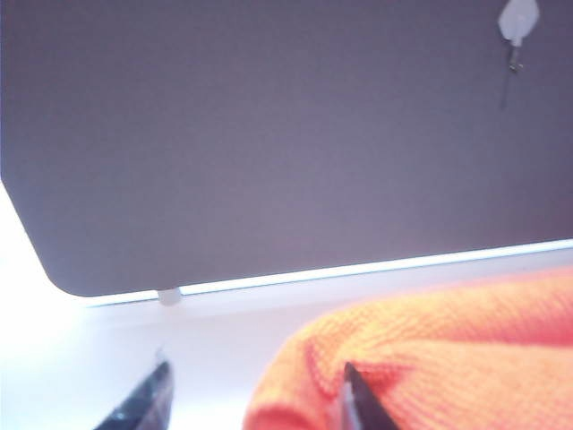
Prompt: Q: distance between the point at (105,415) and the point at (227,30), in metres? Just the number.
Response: 0.304

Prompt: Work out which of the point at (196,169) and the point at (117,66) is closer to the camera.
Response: point at (117,66)

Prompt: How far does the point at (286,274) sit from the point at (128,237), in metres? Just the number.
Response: 0.157

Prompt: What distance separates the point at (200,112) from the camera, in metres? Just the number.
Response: 0.313

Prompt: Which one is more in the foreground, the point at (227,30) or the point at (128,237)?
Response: point at (227,30)

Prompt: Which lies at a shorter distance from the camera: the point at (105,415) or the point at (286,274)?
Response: point at (105,415)

